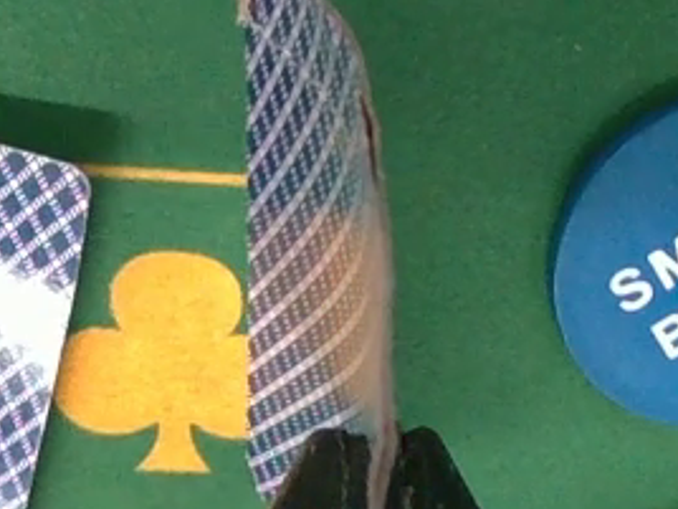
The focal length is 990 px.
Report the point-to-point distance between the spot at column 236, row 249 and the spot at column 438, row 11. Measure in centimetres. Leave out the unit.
4.0
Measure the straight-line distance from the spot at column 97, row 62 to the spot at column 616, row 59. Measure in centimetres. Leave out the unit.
6.4
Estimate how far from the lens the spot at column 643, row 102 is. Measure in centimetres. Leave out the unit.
12.4
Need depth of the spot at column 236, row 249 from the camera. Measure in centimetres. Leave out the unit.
12.9
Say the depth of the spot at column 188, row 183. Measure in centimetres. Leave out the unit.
12.5
